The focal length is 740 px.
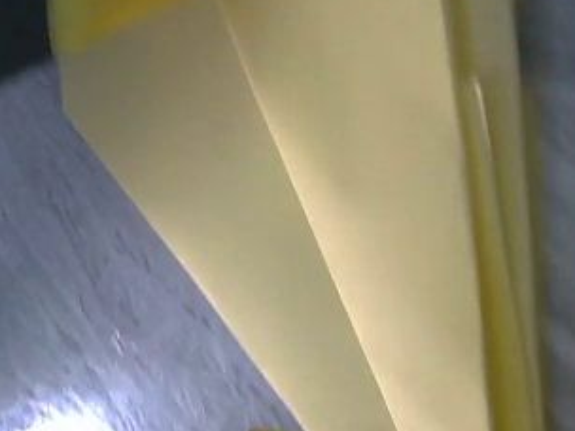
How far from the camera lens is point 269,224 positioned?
0.411ft

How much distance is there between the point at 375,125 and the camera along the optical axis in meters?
0.104

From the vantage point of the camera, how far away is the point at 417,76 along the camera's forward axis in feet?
0.320

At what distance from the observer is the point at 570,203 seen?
91 millimetres

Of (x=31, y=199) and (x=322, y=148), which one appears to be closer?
(x=322, y=148)

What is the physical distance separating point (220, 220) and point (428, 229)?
44 mm

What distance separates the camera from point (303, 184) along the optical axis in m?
0.118

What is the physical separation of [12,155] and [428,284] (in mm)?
117

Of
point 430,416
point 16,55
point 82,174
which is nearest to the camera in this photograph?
point 16,55

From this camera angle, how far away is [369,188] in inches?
4.25

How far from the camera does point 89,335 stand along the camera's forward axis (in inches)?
6.82

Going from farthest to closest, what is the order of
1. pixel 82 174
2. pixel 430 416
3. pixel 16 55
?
pixel 82 174 > pixel 430 416 > pixel 16 55

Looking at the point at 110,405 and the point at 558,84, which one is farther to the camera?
the point at 110,405

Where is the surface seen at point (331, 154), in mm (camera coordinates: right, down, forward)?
(7, -9, 111)

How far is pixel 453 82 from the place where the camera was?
94 mm

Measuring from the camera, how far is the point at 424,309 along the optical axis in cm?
10.7

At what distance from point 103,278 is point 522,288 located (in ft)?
0.321

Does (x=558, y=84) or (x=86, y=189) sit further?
(x=86, y=189)

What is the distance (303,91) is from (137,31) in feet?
0.136

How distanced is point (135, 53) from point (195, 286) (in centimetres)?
4.6

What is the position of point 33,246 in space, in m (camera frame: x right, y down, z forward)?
(-0.064, 0.008, 0.182)

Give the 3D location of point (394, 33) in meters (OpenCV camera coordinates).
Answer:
(0.014, -0.024, 0.098)

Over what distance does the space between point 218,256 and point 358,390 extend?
3.5 cm
